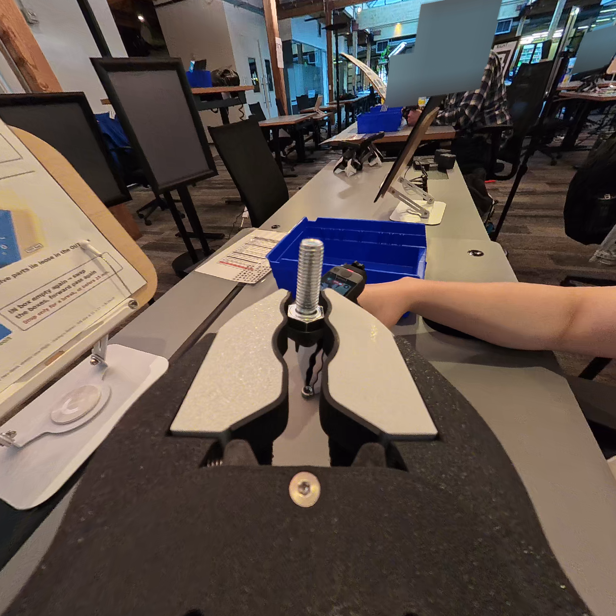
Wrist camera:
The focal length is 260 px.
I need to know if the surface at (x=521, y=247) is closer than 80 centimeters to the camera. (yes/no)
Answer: No
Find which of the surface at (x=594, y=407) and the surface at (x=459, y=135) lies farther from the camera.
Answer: surface at (x=459, y=135)
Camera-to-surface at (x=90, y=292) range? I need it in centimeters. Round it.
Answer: 32
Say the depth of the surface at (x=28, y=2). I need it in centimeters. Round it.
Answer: 318
